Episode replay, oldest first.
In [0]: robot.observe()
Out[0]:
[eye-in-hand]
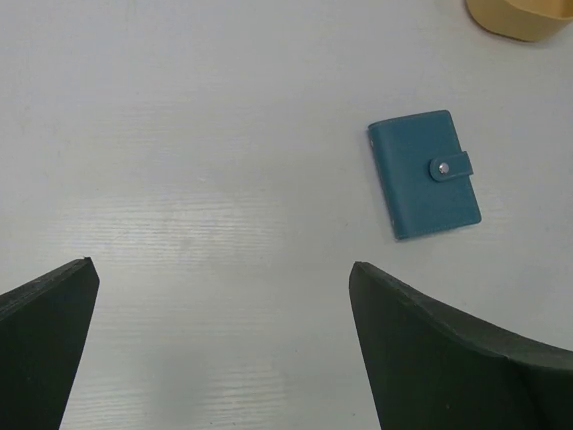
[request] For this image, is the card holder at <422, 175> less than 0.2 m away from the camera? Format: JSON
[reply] {"answer": false}
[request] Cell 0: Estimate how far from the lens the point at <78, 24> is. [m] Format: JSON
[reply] {"answer_m": 0.372}
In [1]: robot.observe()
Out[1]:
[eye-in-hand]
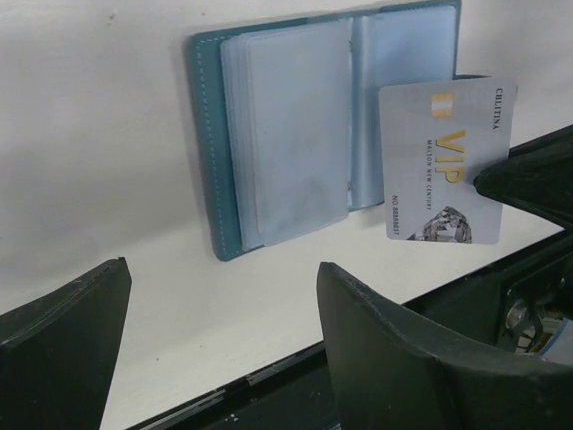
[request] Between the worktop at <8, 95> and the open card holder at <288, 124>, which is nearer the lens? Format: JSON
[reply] {"answer": "worktop"}
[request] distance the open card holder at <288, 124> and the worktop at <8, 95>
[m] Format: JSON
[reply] {"answer_m": 0.111}
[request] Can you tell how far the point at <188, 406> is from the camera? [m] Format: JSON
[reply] {"answer_m": 0.237}
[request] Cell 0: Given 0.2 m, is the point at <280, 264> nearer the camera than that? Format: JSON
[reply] {"answer": false}
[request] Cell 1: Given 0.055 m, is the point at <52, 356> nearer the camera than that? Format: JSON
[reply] {"answer": false}
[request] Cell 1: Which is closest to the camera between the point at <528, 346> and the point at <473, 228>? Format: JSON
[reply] {"answer": "point at <473, 228>"}
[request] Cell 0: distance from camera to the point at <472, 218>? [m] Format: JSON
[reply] {"answer_m": 0.390}
